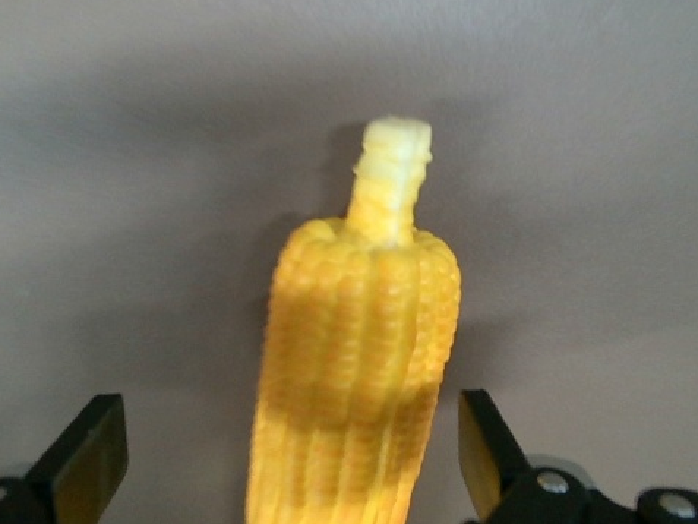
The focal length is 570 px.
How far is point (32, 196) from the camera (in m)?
0.170
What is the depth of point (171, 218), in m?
0.171
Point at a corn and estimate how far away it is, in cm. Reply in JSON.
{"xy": [365, 296], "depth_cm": 13.1}
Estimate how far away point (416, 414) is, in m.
0.142
